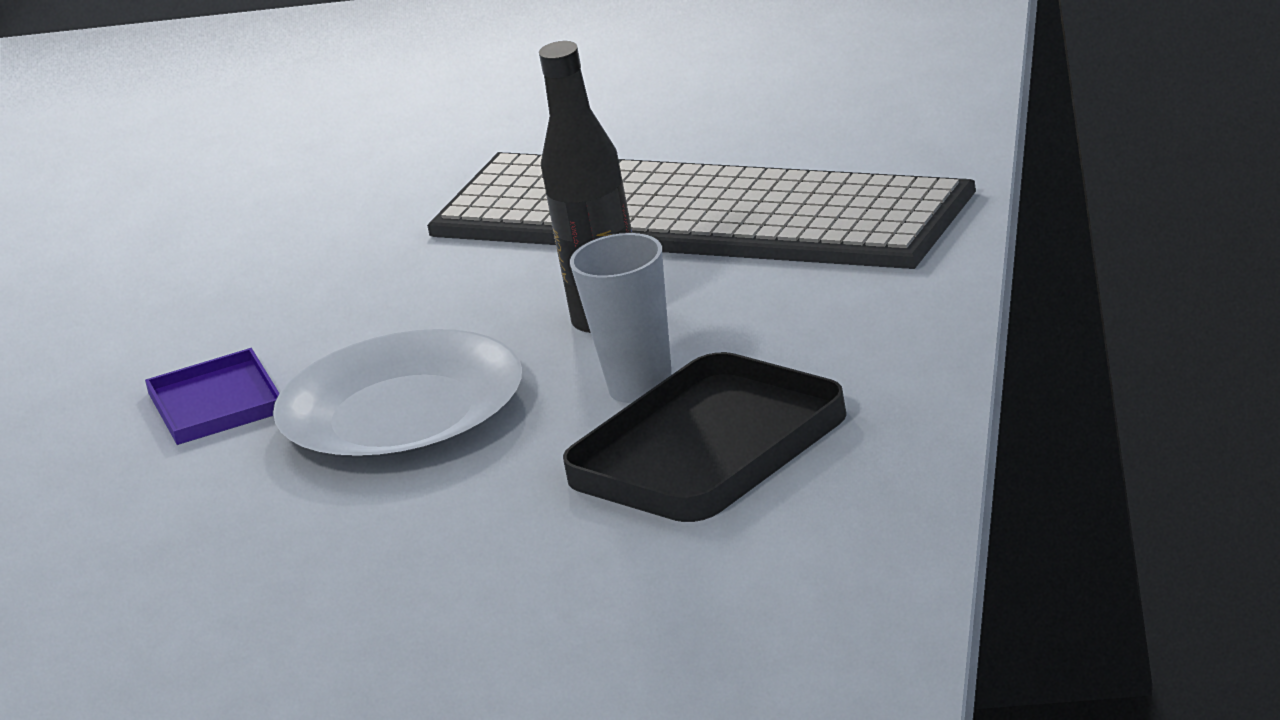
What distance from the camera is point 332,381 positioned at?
361.5 centimetres

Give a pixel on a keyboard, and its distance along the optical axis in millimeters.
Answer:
(729, 210), 3753 millimeters

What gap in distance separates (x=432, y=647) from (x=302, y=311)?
56.2 cm

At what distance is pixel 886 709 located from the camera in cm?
309.8

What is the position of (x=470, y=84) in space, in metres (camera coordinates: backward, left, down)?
(-4.090, 0.148, -0.241)

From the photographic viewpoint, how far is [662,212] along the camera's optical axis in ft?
12.380

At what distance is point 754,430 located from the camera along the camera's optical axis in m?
3.454

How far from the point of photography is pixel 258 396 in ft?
11.918

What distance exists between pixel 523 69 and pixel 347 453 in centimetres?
70.1

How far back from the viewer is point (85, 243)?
154.92 inches

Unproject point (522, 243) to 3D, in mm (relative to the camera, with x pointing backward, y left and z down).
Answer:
(-3798, 96, -95)

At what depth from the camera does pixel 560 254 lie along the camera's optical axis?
362.3 centimetres

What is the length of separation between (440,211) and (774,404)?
1.549 feet

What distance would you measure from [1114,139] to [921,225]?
6.624 ft

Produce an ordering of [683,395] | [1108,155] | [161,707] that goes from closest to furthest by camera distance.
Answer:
[161,707], [683,395], [1108,155]

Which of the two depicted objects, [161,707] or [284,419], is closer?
[161,707]

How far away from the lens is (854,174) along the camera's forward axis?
12.369ft

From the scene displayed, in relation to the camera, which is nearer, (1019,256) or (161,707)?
(161,707)
